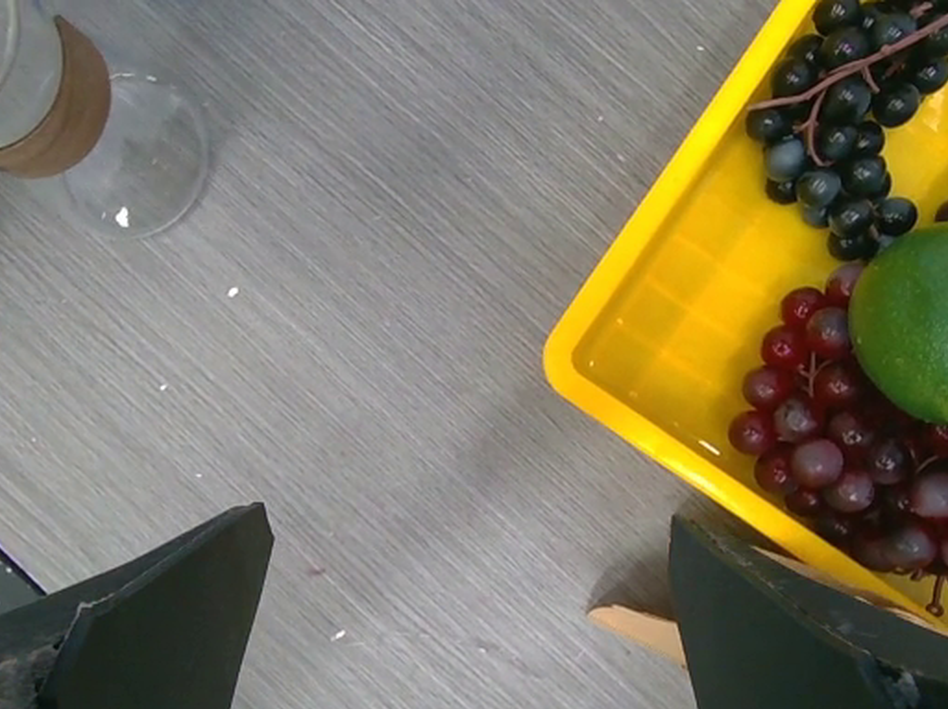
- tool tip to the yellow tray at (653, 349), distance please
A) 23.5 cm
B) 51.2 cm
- A
